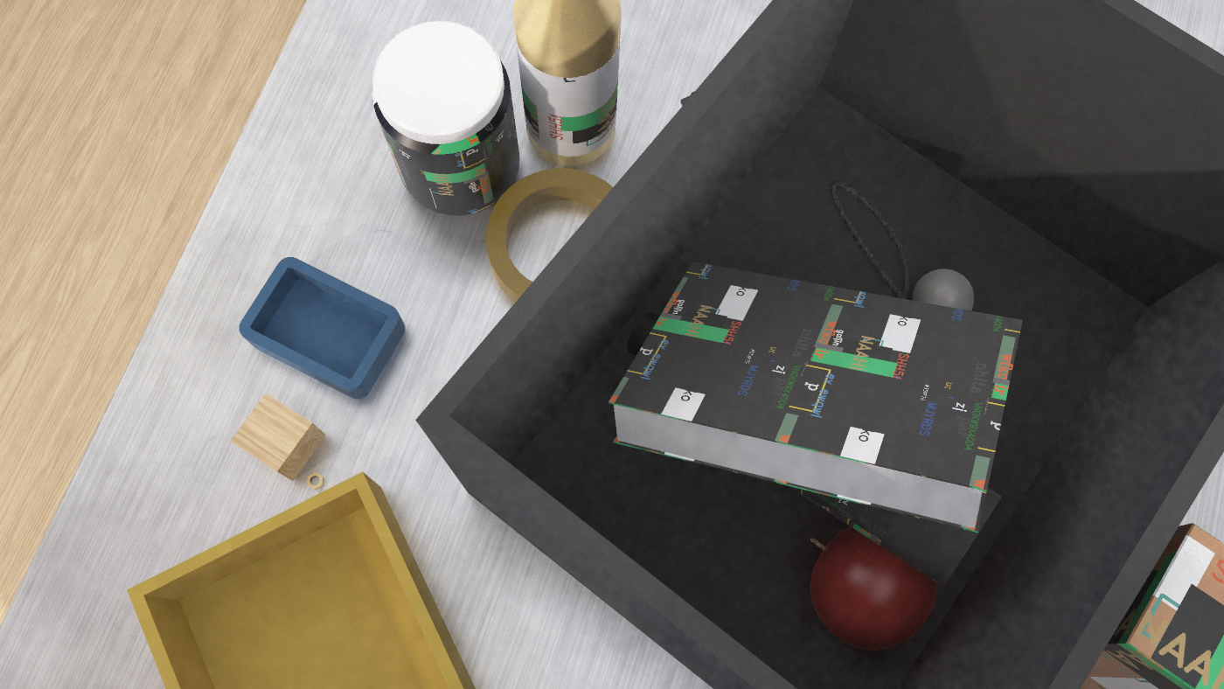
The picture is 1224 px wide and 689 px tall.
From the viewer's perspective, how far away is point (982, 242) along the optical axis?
744 millimetres

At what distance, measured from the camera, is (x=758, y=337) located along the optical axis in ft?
1.943

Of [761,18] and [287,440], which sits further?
[287,440]

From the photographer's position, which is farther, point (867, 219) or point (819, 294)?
point (867, 219)

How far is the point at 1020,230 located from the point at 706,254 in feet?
0.737

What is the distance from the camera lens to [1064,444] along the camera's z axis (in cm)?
68.7

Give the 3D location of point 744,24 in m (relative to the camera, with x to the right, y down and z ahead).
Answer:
(0.100, -0.242, 0.794)

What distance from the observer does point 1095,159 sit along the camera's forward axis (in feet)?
2.127

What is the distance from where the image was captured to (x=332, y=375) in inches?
26.86

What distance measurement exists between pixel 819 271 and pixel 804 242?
0.077 feet

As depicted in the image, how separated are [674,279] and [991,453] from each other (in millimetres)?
278

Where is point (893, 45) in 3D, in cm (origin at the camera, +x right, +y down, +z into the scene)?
(18.4, -19.4, 68.6)

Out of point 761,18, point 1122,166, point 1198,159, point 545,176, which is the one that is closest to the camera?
point 761,18

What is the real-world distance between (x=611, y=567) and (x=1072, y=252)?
0.456 meters

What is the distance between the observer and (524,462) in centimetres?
69.2

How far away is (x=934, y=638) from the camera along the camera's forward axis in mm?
656

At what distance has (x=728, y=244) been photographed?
73.9cm
